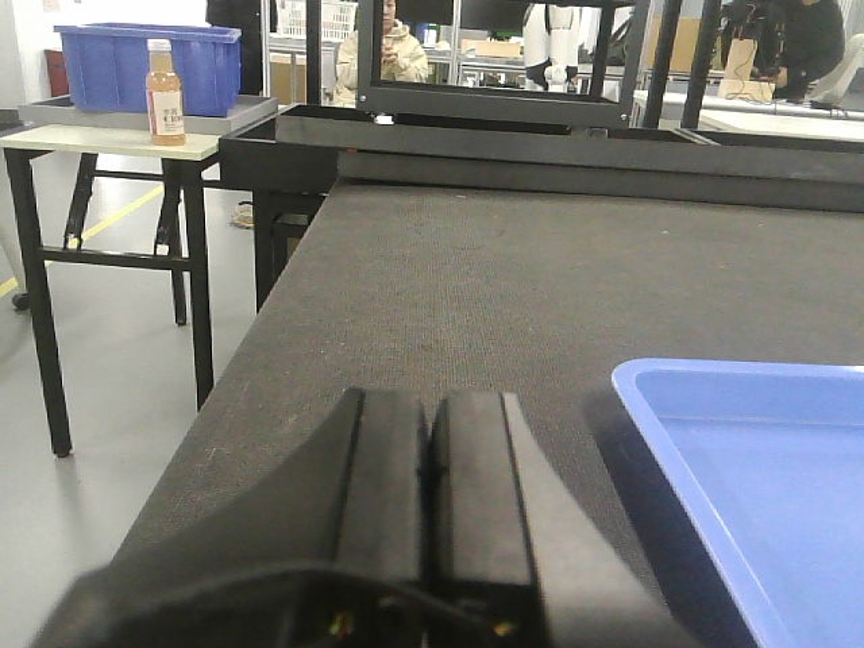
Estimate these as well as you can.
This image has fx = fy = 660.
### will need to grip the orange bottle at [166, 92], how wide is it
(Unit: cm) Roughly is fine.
6 centimetres wide.

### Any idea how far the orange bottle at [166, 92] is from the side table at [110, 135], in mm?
156 millimetres

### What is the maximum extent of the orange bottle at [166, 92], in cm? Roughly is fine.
I make the orange bottle at [166, 92] about 18 centimetres.

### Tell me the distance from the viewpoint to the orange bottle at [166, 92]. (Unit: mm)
It's about 1195 millimetres away.

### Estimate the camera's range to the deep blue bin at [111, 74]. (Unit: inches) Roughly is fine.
That's 51 inches.

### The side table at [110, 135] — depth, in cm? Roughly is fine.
I'd estimate 126 centimetres.

